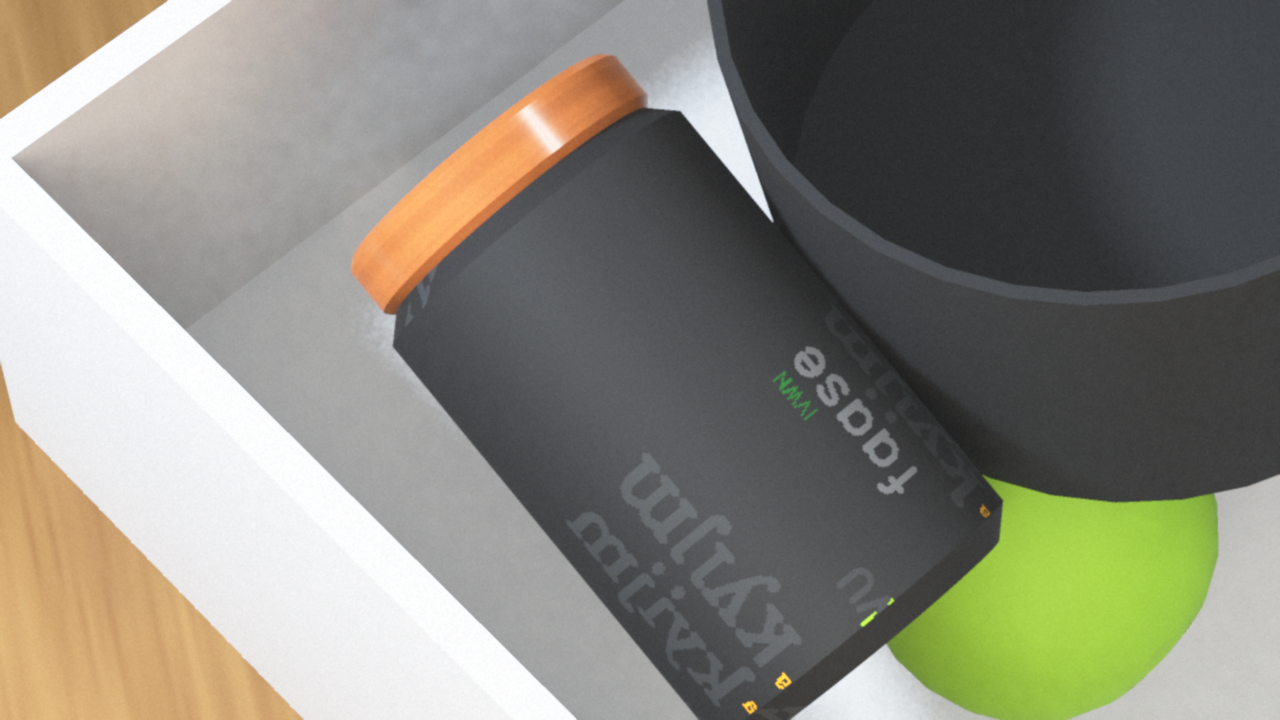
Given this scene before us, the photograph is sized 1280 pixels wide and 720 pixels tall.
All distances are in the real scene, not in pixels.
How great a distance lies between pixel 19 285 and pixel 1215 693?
298 mm

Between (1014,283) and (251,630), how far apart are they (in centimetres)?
19.5

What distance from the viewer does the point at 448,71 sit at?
3.060 feet

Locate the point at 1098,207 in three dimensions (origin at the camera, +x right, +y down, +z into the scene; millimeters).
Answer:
(104, -35, 838)

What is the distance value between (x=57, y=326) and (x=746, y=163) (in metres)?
0.207

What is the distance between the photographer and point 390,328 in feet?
3.037

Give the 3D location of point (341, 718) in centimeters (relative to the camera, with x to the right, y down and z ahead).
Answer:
(-6.9, 8.2, 84.8)

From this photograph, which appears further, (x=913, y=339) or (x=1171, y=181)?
(x=1171, y=181)

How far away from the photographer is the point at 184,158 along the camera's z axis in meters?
0.865

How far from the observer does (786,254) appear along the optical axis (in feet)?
2.547

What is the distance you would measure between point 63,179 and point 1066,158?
0.228 m

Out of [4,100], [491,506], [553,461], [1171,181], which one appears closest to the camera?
[553,461]

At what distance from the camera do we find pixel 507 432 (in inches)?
30.18

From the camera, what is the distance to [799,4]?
841 millimetres

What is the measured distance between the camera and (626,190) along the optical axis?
0.757 metres

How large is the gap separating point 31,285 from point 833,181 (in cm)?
18.5

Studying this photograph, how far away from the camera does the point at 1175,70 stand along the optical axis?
0.852 meters

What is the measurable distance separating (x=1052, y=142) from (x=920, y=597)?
0.142m

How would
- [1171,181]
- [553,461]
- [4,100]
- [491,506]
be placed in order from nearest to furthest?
1. [553,461]
2. [1171,181]
3. [491,506]
4. [4,100]

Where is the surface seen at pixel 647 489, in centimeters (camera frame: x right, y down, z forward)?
(0.2, 2.6, 75.3)

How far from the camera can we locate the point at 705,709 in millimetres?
772

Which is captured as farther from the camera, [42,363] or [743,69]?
[42,363]
